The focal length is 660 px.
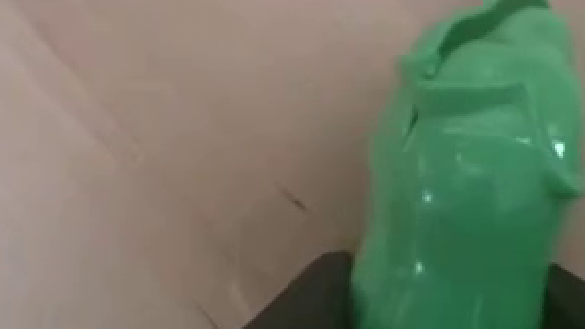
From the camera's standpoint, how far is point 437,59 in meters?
0.084

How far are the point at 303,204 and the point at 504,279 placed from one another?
3.4cm

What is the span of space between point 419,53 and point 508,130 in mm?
17

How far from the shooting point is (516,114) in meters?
0.076

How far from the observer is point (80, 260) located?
0.103 m

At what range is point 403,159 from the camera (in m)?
0.079

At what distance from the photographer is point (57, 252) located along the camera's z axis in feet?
0.338

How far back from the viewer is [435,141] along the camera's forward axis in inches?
3.01

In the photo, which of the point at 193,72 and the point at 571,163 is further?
the point at 193,72

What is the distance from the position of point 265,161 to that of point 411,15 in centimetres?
3.0

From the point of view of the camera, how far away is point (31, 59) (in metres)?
0.101

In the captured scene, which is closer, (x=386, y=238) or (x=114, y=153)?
(x=386, y=238)

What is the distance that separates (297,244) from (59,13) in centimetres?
4.8

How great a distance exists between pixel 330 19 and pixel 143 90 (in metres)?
0.029

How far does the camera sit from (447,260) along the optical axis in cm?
7.6

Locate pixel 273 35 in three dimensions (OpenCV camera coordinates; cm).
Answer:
(-0.2, -1.9, 9.7)

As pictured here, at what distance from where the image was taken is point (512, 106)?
0.077 m

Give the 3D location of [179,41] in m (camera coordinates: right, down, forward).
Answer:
(-0.016, -0.018, 0.099)

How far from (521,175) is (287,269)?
0.040m

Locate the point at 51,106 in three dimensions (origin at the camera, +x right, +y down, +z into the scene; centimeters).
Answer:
(-3.4, -0.8, 10.1)

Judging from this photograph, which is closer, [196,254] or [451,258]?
[451,258]
